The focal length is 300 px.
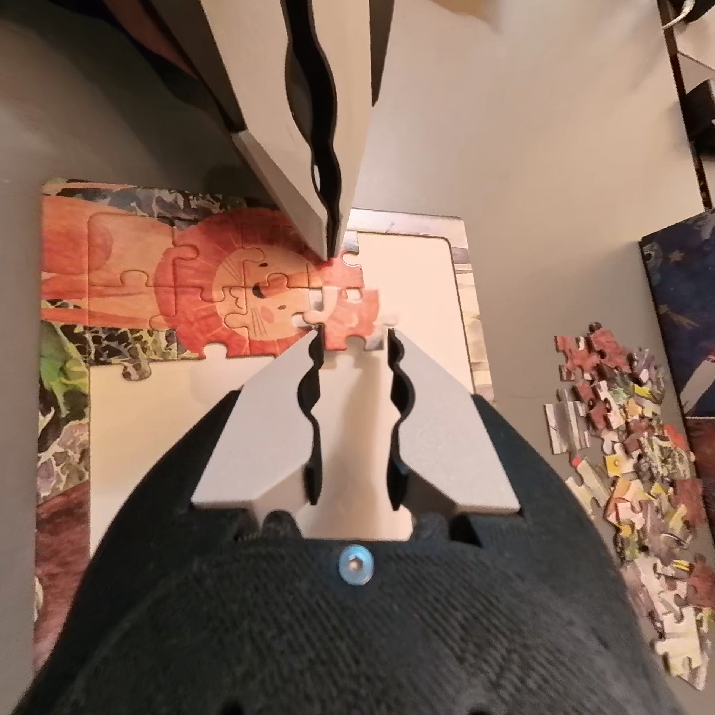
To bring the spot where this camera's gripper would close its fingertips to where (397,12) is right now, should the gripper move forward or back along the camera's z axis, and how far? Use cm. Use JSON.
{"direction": "forward", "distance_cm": 5.8}

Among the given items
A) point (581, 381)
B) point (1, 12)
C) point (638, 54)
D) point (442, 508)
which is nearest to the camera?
point (442, 508)

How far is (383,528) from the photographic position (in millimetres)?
150

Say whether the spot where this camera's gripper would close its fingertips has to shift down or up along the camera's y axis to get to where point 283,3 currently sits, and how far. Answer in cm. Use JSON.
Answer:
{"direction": "up", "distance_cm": 9.7}

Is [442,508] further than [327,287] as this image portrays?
No

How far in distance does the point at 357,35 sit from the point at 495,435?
0.480 ft

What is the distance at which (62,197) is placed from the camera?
0.13m

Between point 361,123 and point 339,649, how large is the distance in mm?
162

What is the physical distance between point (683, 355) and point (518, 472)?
0.27 meters

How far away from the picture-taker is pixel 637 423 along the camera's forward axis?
21.0 centimetres

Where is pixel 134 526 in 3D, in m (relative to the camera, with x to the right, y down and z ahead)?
(-0.044, 0.033, 0.059)

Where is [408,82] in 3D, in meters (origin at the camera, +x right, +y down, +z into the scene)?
(0.034, -0.186, 0.203)

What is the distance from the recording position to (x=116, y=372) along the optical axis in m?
0.13

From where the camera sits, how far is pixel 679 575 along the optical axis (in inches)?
7.97

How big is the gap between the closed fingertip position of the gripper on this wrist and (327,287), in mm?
29

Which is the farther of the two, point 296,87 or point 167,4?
point 296,87

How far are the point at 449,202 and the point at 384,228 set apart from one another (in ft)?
0.18

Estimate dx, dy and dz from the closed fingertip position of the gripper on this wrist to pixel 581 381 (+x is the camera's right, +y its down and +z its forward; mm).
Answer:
(156, 31, 56)

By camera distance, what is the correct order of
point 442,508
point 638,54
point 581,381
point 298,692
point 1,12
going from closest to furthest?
point 298,692 → point 442,508 → point 1,12 → point 581,381 → point 638,54

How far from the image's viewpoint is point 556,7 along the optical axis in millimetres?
272

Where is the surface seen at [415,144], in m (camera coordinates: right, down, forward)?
(0.038, -0.140, 0.197)

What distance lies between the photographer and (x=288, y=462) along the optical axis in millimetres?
71

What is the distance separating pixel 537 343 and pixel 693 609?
210mm

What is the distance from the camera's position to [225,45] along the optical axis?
0.09 meters

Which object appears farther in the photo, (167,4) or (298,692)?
(167,4)

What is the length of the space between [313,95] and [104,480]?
0.18 m

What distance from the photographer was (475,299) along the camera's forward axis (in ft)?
0.63
